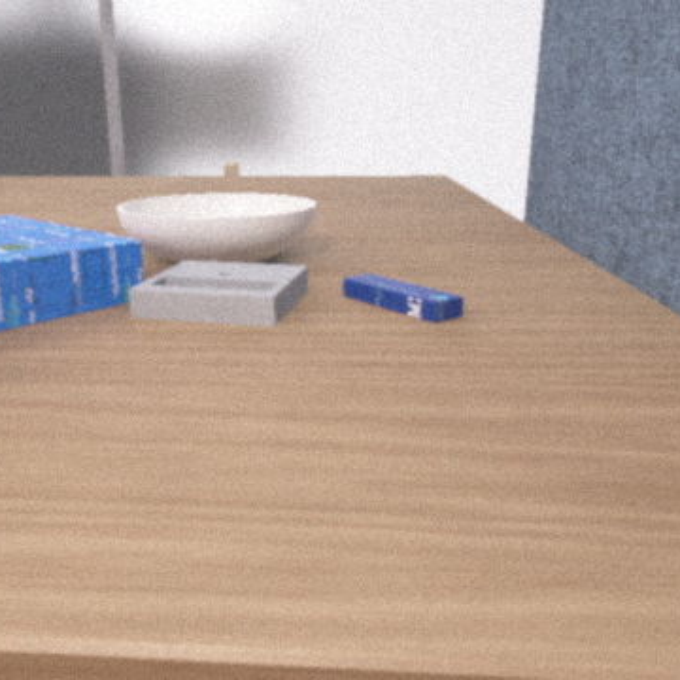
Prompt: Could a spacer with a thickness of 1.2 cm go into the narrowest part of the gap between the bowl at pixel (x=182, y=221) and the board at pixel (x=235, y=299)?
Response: yep

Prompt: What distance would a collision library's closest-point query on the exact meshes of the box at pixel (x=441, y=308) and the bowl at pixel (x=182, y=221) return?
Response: 7.5 cm

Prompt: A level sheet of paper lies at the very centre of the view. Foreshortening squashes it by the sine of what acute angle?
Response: 17 degrees

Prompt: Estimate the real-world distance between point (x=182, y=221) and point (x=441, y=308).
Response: 17.5 cm

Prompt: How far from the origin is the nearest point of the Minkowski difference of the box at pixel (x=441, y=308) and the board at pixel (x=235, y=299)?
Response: 2.2 cm

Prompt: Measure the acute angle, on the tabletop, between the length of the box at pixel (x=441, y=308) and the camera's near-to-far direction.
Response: 40 degrees

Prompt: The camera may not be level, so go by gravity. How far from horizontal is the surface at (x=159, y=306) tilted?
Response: 90 degrees

